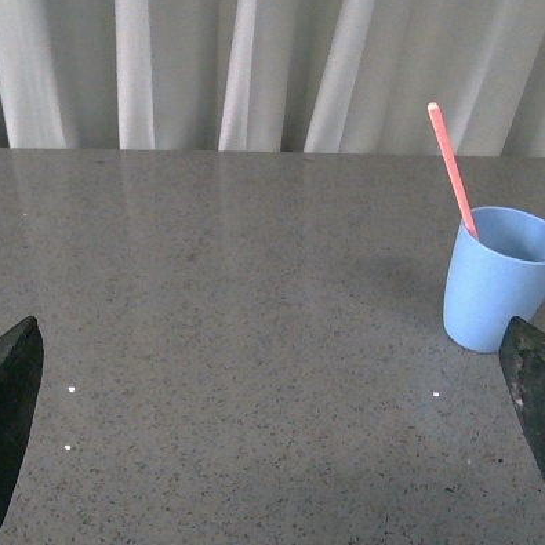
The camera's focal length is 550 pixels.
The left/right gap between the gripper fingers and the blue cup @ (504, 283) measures 20.0 centimetres right.
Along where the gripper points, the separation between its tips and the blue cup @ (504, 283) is 24.1 centimetres.
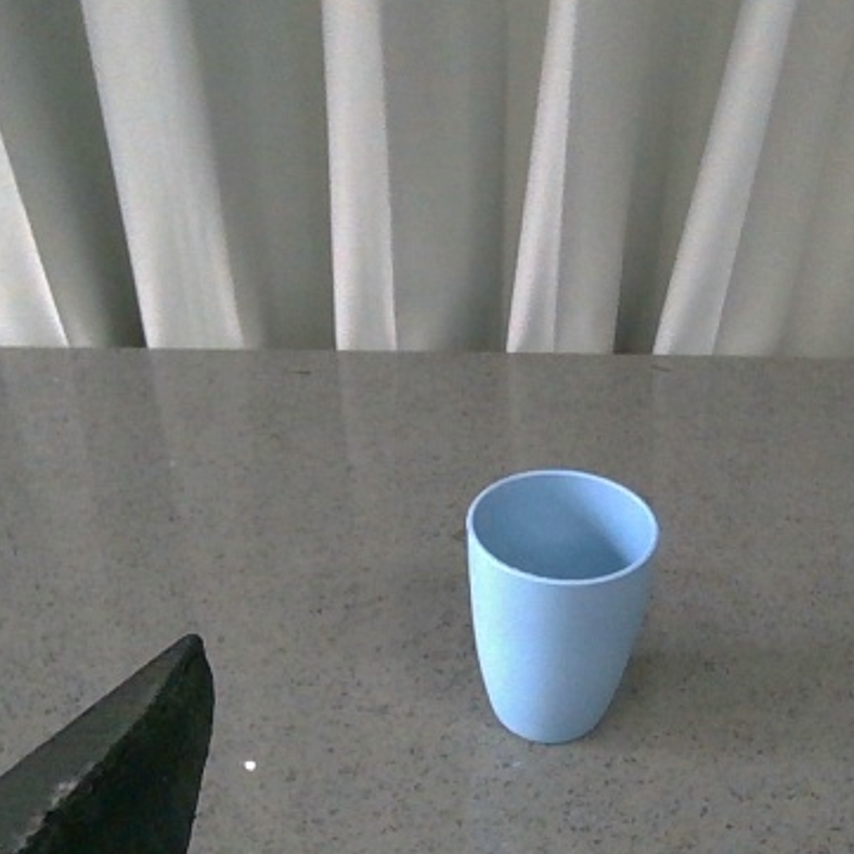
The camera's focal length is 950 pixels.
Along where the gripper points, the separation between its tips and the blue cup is 20.7 centimetres.
